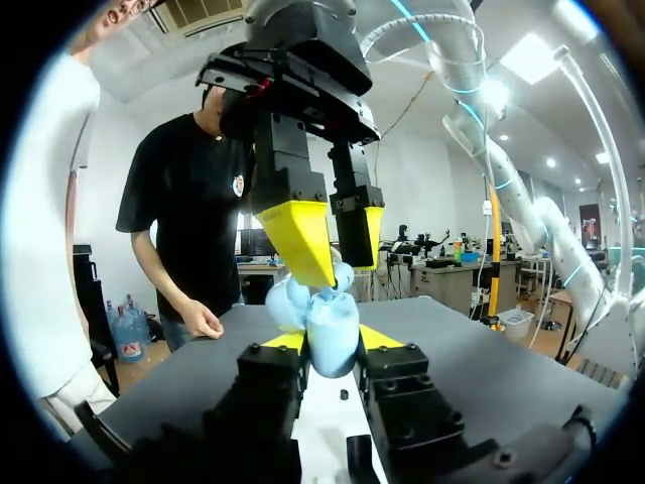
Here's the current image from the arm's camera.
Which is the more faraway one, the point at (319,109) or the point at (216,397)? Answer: The point at (216,397) is further.
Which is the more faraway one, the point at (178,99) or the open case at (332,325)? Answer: The point at (178,99) is further.
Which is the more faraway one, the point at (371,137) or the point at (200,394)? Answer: The point at (200,394) is further.
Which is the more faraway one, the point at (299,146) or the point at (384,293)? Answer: The point at (384,293) is further.
